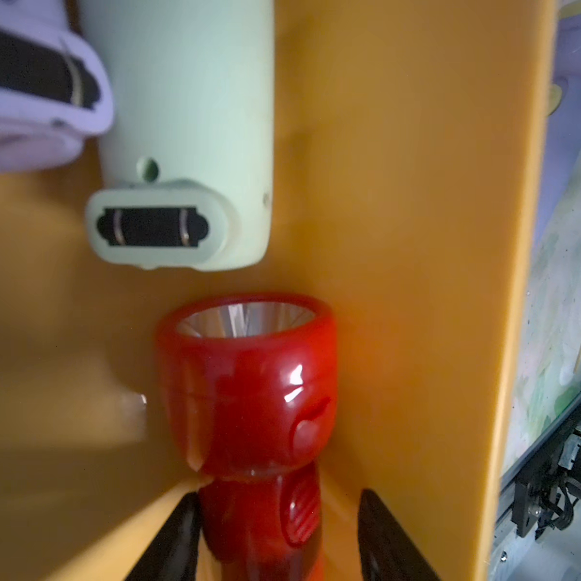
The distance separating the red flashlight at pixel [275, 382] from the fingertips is 4.7 cm.
